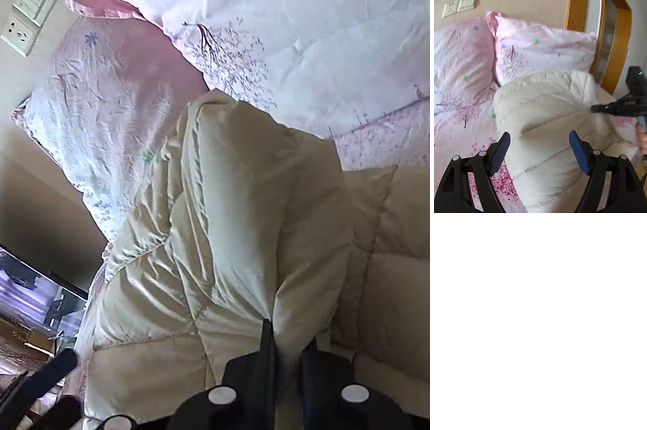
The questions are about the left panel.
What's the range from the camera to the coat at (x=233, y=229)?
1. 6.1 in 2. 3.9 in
2. 3.9 in
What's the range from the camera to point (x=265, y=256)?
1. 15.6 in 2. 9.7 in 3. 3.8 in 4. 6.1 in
3. 3.8 in
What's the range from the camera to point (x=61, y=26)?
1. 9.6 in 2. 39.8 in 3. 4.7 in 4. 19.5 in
4. 19.5 in
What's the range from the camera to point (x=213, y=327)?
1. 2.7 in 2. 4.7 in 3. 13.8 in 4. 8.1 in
2. 4.7 in
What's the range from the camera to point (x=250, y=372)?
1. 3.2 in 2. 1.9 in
1. 3.2 in
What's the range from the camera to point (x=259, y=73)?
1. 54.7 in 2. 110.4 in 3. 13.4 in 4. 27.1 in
3. 13.4 in
